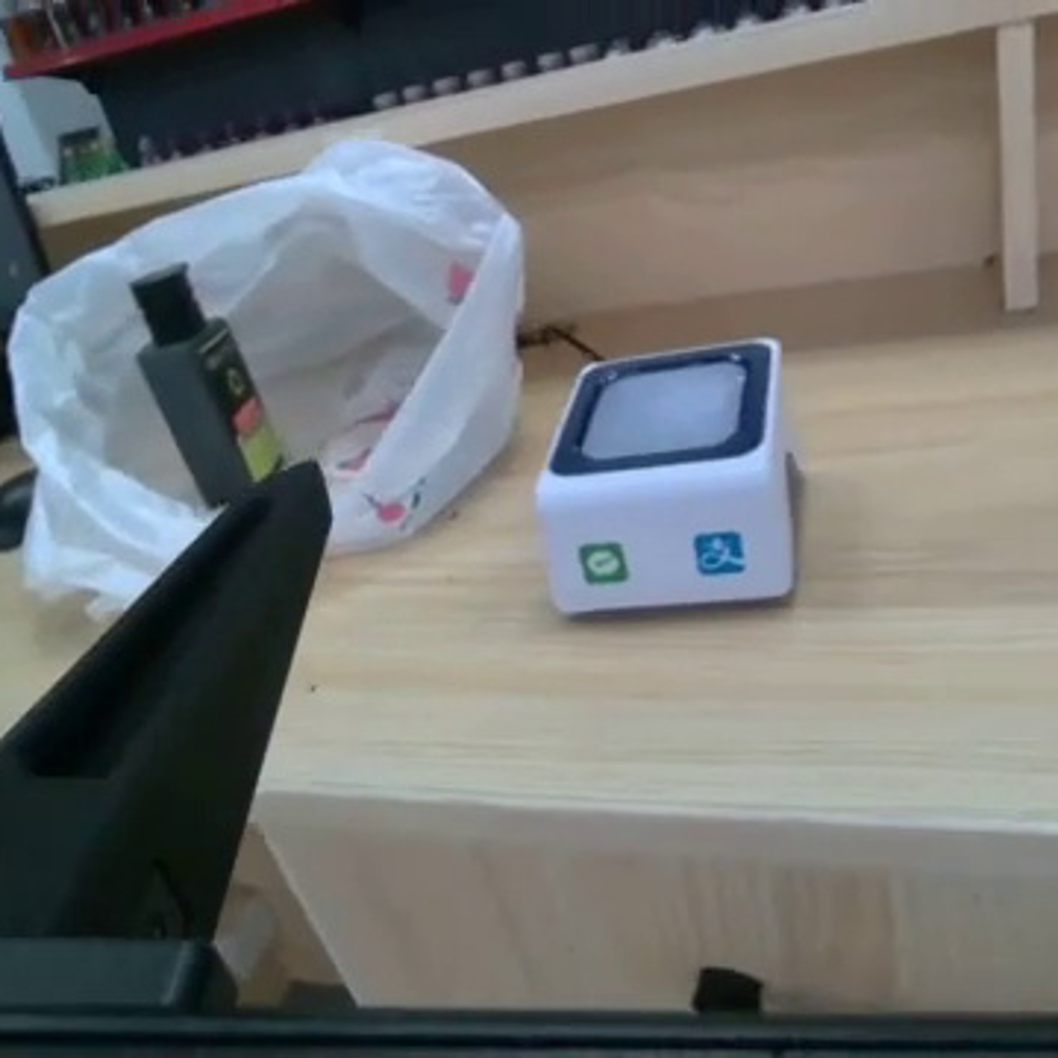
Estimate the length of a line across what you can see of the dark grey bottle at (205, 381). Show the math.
Physical span ≈ 5.7 cm
Edges: (156, 404), (244, 363)
Span in pixels = √((244 - 156)² + (404 - 363)²) = 97 px
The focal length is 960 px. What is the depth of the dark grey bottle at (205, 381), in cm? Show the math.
Distance = focal length × physical span / span in pixels = 960 × 5.7 / 97 = 56.4 cm
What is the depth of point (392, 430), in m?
0.466
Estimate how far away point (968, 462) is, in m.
0.431
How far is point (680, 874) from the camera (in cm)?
30.4
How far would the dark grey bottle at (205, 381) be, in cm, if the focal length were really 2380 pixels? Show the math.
Distance = focal length × physical span / span in pixels = 2380 × 5.7 / 97 = 139.9 cm
